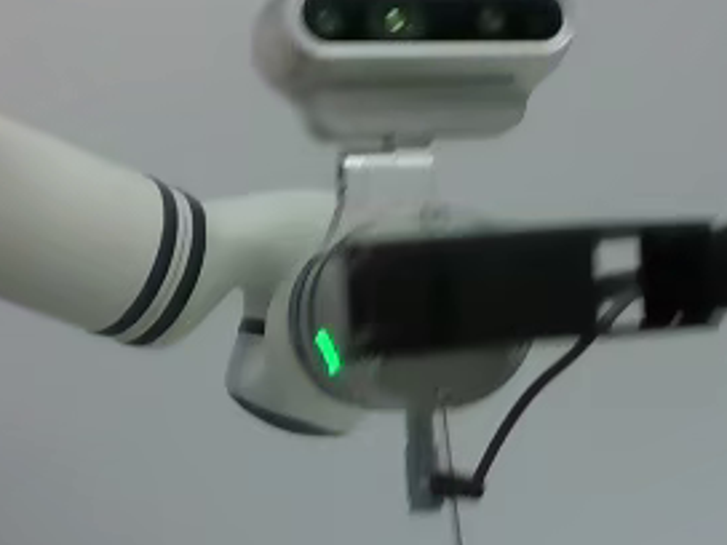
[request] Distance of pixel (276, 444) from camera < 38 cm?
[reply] Nope
